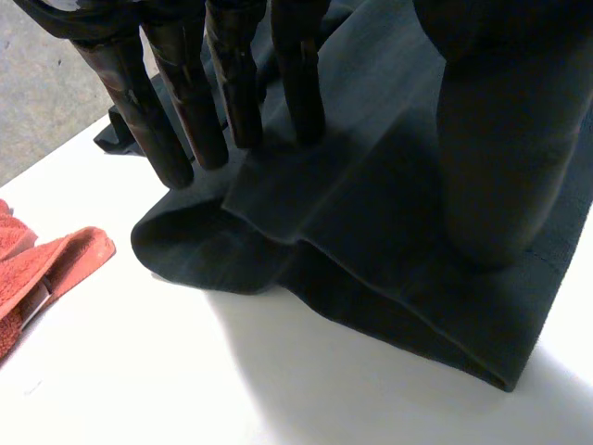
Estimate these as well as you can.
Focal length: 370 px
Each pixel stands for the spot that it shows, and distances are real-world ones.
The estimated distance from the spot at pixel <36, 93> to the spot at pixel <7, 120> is 0.062 m.
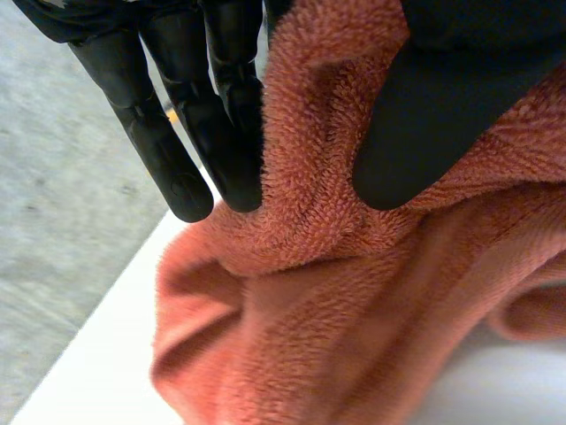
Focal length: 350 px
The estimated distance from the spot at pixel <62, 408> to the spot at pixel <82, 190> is 0.303 m.
